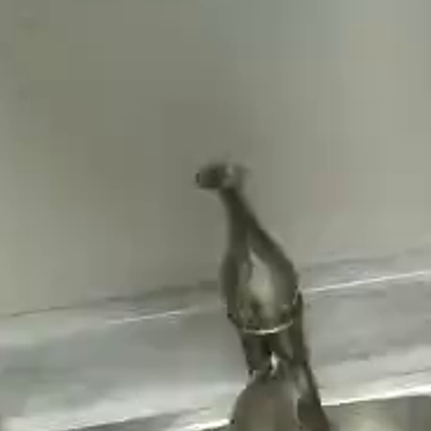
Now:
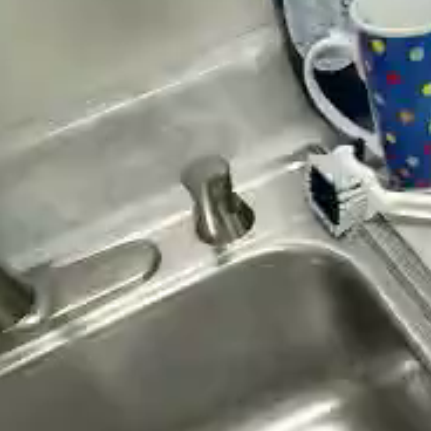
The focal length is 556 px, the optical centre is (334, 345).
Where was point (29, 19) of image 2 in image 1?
[419, 179]
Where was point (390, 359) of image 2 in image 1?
out of view
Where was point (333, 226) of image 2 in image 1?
out of view
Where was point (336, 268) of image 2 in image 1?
out of view
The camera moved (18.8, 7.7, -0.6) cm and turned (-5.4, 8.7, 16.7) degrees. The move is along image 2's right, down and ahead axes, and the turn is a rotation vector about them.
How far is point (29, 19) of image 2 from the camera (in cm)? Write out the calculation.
Match in image 1: (419, 179)
Lens distortion: small
Without the rotation = (419, 179) rotated by (5.4, -8.7, -16.7) degrees = (276, 116)
Shift in x = 276 − 29 = 247 px
Pixels from centre = 276 − 334 = -58 px
Depth = (focal length × move right − pixels from centre × move ahead) ÷ shift = (556 × 18.8 − (-58) × (-0.6)) ÷ 247 = (10452.8 − 34.8) ÷ 247 = 10418 ÷ 247 = 42.2 cm
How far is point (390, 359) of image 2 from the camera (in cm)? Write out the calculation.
Match in image 1: out of view, so can't triangulate
Depth ≈ 46.4 cm
